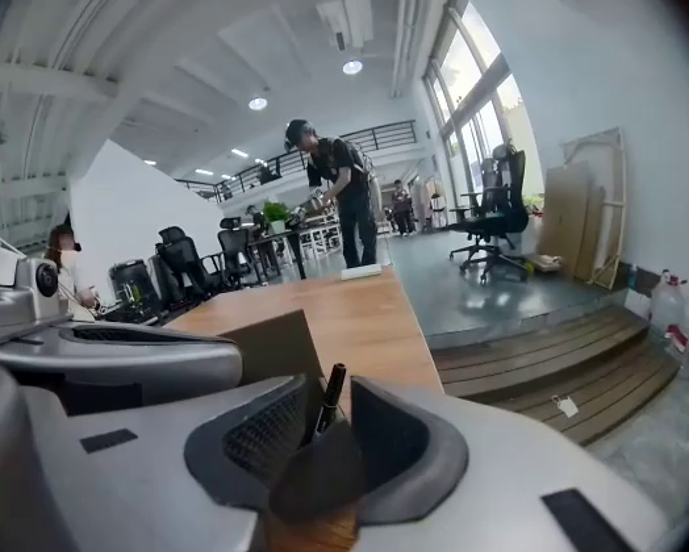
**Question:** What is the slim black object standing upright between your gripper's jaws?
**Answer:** It looks like a black pen or marker.

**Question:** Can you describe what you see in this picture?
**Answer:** I see a bright, high-ceilinged workspace with office chairs, a wooden tabletop close to my gripper, a person in dark clothes leaning over a table, and wooden steps on the right.

**Question:** Range to the spot seen at x=250, y=343?
**Answer:** 15 centimetres

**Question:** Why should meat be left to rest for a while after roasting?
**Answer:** Resting lets the juices settle back through the meat, so less runs out when it is cut.

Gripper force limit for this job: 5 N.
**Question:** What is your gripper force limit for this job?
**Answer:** My gripper force limit for this job is 5 N.

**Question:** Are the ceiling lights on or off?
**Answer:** They are on.

